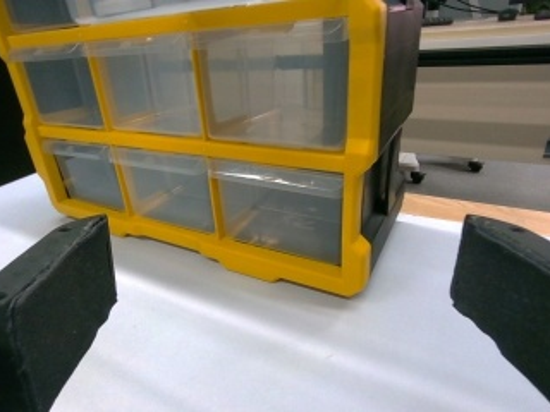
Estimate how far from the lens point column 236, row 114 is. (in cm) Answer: 27.8 cm.
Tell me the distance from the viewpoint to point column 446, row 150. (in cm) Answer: 138.1 cm.
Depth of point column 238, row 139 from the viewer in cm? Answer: 28.6 cm.
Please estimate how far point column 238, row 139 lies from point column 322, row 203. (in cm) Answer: 8.0 cm.
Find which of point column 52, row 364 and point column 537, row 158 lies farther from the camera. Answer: Point column 537, row 158.
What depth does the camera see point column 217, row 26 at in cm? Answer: 24.1 cm.
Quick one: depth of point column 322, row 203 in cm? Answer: 27.7 cm.
